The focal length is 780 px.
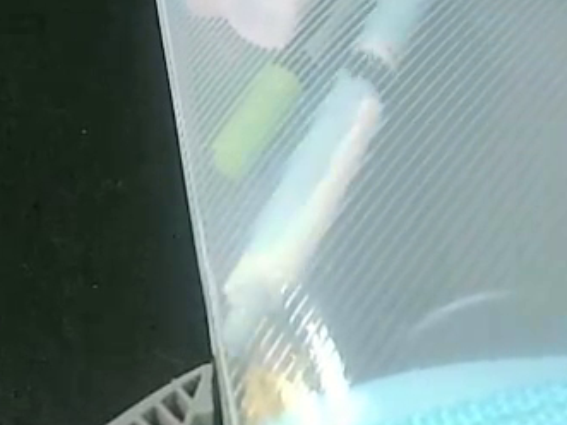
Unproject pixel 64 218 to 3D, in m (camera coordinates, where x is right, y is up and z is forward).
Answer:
(-0.068, -0.002, 0.244)

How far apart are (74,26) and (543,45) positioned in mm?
138

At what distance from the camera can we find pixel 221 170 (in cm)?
18.0

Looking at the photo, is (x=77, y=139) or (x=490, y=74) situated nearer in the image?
(x=490, y=74)

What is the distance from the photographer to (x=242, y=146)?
7.16 inches

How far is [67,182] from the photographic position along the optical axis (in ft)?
0.80

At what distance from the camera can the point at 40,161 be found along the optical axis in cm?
24.4

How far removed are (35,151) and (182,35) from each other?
67mm

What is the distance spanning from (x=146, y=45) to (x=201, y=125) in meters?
0.07

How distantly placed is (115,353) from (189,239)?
43 millimetres

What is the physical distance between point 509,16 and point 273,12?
0.06m

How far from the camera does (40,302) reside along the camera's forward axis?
0.804 feet

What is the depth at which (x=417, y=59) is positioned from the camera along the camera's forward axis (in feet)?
0.60

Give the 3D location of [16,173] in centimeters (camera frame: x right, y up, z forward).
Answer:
(-8.2, 1.2, 24.5)

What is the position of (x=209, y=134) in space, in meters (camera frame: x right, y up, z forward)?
(-0.017, 0.018, 0.187)

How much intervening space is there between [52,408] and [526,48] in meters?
0.17

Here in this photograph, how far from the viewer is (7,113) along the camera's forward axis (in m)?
0.24

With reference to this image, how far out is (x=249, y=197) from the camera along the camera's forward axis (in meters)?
0.17

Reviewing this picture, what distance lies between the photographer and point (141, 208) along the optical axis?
0.24m
